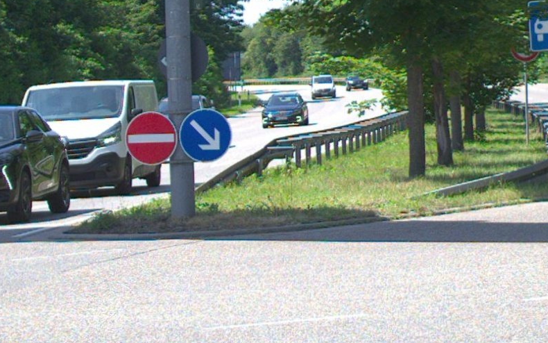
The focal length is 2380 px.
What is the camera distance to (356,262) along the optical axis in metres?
21.0

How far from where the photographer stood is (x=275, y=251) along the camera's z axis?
22677mm

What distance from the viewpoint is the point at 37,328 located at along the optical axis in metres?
15.5

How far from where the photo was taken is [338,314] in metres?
16.1

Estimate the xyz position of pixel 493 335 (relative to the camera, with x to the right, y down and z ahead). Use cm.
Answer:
(137, 101, 1480)

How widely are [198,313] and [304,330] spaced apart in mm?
1390

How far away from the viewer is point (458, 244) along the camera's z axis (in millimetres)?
23220

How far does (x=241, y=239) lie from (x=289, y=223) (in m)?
1.44

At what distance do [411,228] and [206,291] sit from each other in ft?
25.6

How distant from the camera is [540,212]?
93.3 feet

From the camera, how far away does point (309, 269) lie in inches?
807

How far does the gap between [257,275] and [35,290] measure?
203 centimetres

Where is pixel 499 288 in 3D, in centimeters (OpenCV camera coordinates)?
(172, 89, 1810)

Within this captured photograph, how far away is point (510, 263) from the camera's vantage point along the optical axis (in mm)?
20456

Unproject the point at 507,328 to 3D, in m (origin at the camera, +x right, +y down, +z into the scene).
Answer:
(1.50, 1.00, 15.24)

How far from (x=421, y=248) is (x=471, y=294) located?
198 inches

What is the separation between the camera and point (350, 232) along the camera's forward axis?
82.2ft
